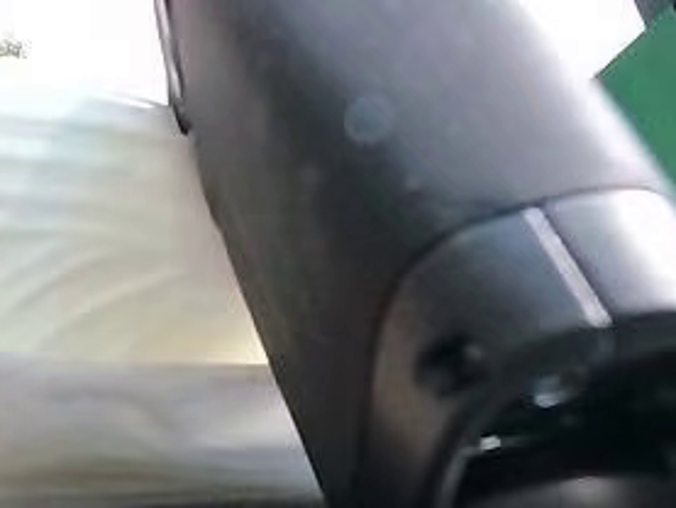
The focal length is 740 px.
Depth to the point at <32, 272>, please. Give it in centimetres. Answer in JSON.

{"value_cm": 8.6}

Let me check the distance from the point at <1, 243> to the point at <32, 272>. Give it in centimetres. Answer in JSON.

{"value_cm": 0.5}

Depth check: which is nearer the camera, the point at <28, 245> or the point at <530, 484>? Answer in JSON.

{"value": "point at <530, 484>"}

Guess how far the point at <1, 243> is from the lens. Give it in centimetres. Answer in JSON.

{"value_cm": 8.5}

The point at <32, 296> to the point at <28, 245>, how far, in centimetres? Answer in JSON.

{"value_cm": 0.6}

